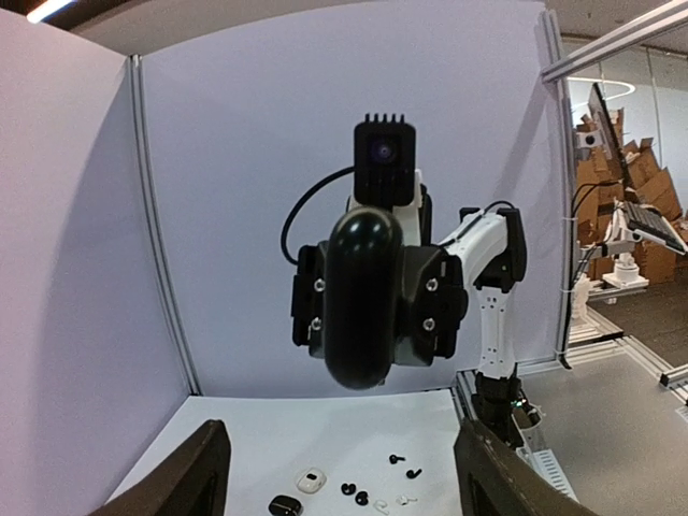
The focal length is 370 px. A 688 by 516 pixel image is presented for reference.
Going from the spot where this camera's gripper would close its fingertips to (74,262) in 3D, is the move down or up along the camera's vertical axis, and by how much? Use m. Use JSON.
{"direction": "up", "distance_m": 0.033}

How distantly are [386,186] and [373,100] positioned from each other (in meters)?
0.627

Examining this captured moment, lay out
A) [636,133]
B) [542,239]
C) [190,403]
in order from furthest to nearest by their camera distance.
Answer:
[636,133] > [190,403] > [542,239]

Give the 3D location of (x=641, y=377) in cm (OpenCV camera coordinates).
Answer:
(74.8, 31.1, 66.1)

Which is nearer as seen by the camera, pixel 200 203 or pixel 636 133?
pixel 200 203

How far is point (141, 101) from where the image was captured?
31.44 inches

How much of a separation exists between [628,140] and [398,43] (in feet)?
13.113

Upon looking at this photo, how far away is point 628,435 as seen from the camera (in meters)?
0.510

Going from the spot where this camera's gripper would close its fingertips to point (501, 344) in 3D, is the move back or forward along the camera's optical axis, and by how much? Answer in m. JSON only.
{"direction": "forward", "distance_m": 0.482}

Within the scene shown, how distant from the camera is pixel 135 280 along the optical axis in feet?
2.585

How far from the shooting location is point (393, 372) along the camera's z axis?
34.80 inches

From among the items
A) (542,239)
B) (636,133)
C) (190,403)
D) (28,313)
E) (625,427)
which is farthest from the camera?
(636,133)

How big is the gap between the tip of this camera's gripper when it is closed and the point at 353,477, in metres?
0.616

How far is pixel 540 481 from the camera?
61 millimetres

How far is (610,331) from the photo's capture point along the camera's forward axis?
2.964 feet

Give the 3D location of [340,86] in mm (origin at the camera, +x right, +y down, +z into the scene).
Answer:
(-1, -370, 760)

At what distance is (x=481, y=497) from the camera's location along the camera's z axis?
0.255 feet

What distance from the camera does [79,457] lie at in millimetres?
488

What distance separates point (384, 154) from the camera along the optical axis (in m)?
0.203

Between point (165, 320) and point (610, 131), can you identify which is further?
point (165, 320)

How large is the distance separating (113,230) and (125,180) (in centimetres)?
13.6

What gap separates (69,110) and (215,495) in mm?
790

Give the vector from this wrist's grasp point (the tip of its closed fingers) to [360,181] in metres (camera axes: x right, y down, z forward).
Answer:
(0.011, -0.094, 0.117)

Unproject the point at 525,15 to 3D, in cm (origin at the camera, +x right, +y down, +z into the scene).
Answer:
(43.9, -56.4, 66.8)

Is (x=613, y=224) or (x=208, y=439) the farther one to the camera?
(x=613, y=224)

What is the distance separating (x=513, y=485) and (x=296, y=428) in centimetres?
78.8

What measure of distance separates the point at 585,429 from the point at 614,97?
417.2 centimetres
